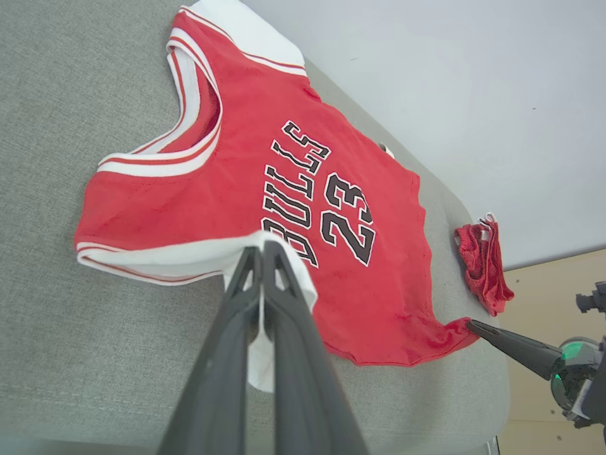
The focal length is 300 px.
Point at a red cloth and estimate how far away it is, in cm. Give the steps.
Position in the image: (483, 265)
Edge pixels: (474, 224), (496, 315)
Size in the image = √((496 - 474)² + (315 - 224)²) = 94 px
Physical size ≈ 16.2 cm
Depth = focal length · physical size / size in the image = 300 · 16.2 / 94 = 51.7 cm
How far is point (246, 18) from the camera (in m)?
0.334
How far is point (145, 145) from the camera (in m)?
0.218
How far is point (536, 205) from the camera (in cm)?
88.6
